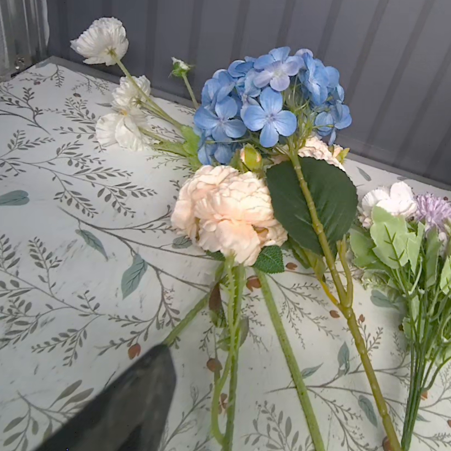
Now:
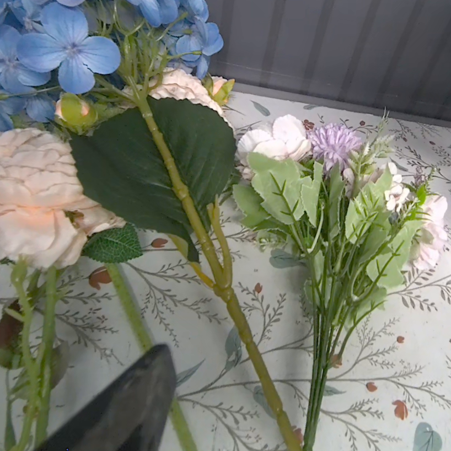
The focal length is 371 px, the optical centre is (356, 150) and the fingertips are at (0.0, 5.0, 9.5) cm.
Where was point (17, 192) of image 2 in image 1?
[235, 207]
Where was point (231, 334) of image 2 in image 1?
[342, 349]
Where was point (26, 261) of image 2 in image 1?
[232, 255]
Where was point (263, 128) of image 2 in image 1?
[383, 189]
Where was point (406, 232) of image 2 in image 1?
out of view
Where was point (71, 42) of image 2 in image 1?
[271, 113]
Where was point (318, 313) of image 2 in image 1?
[414, 347]
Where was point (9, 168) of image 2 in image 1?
[232, 191]
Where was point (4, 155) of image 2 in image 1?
[218, 182]
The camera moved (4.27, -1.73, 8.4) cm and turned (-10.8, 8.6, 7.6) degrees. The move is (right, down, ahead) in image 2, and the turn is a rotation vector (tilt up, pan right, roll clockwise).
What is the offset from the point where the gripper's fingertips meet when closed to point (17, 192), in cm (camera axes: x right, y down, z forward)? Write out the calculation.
Same point in image 1: (235, 207)
Lens distortion: small
With the camera's turn undone = (235, 207) rotated by (10.8, -8.6, -7.6) degrees = (177, 158)
Disparity in x = 177 - 17 = 160 px
Pixels from centre = 177 - 356 = -179 px
Depth = (focal length * move right - pixels from centre * move ahead) / disparity = (371 * 4.27 - (-179) * 8.4) / 160 = (1584.17 - (-1503.6)) / 160 = 3087.77 / 160 = 19.3 cm
Right of the camera ~ -17.7 cm
Down from the camera ~ 2.0 cm
Offset = (right, down, depth) - fingertips = (-17.7, 2.0, 19.3) - (0.0, 5.0, 9.5) = (-17.7, -3.0, 9.8) cm
Between the fingers? no
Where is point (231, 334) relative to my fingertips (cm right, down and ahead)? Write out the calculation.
Same point in image 1: (342, 349)
Lens distortion: small
With the camera's turn undone = (342, 349) rotated by (10.8, -8.6, -7.6) degrees = (309, 272)
Disparity in x = 309 - 231 = 78 px
Pixels from centre = 309 - 356 = -47 px
Depth = (focal length * move right - pixels from centre * move ahead) / disparity = (371 * 4.27 - (-47) * 8.4) / 78 = (1584.17 - (-394.8)) / 78 = 1978.97 / 78 = 25.4 cm
Right of the camera ~ -8.5 cm
Down from the camera ~ 11.8 cm
Offset = (right, down, depth) - fingertips = (-8.5, 11.8, 25.4) - (0.0, 5.0, 9.5) = (-8.5, 6.8, 15.9) cm
Between the fingers? no
